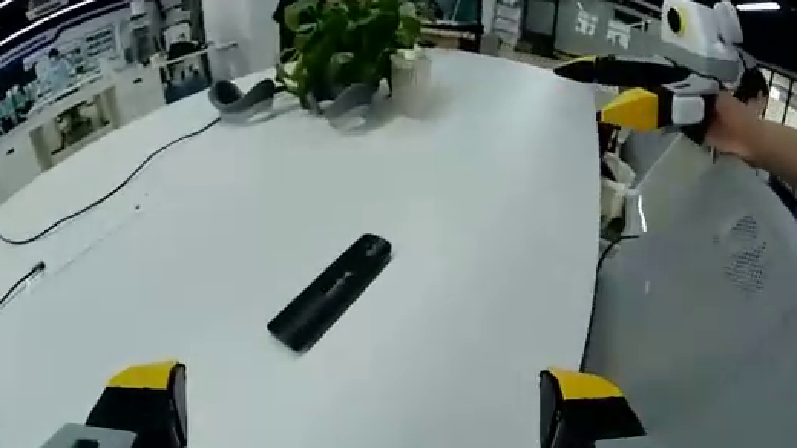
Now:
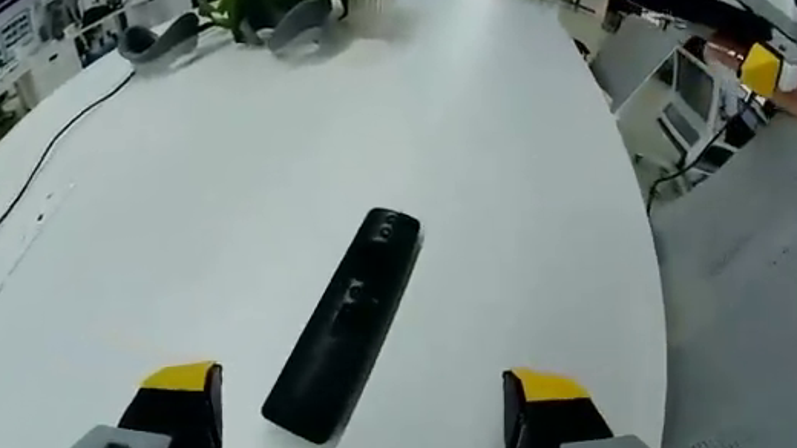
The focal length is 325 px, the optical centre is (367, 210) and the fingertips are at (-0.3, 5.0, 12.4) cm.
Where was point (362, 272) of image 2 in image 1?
[353, 268]
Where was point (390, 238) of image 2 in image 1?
[371, 252]
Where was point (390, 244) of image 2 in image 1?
[370, 256]
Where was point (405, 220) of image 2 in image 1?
[383, 243]
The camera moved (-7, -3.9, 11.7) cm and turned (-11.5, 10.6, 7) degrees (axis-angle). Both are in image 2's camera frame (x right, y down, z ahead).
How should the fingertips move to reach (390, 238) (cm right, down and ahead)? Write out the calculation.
In image 1: (371, 252)
Lens distortion: small
Without the rotation = (371, 252) rotated by (11.5, -10.6, -7) degrees = (312, 190)
Shift in x = 312 - 390 = -78 px
Pixels from centre = 312 - 367 = -55 px
Depth = (focal length * move right - pixels from centre * move ahead) / shift = (325 * (-7) - (-55) * 11.7) / (-78) = (-2275 - (-643.5)) / (-78) = -1631.5 / (-78) = 20.9 cm
Right of the camera = (x - centre x) * depth / focal length = (390 - 367) * 20.9 / 325 = 1.5 cm
Down from the camera = (y - centre y) * depth / focal length = (238 - 210) * 20.9 / 325 = 1.8 cm
From the fingertips = (right, down, depth) - fingertips = (1.5, 1.8, 20.9) - (-0.3, 5.0, 12.4) = (1.8, -3.2, 8.5) cm
Would the fingertips close on that exact spot? no
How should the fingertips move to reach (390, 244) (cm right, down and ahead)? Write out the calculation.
In image 1: (370, 256)
Lens distortion: small
Without the rotation = (370, 256) rotated by (11.5, -10.6, -7) degrees = (311, 194)
Shift in x = 311 - 390 = -79 px
Pixels from centre = 311 - 367 = -56 px
Depth = (focal length * move right - pixels from centre * move ahead) / shift = (325 * (-7) - (-56) * 11.7) / (-79) = (-2275 - (-655.2)) / (-79) = -1619.8 / (-79) = 20.5 cm
Right of the camera = (x - centre x) * depth / focal length = (390 - 367) * 20.5 / 325 = 1.5 cm
Down from the camera = (y - centre y) * depth / focal length = (244 - 210) * 20.5 / 325 = 2.1 cm
From the fingertips = (right, down, depth) - fingertips = (1.5, 2.1, 20.5) - (-0.3, 5.0, 12.4) = (1.8, -2.9, 8.1) cm
Would the fingertips close on that exact spot? no
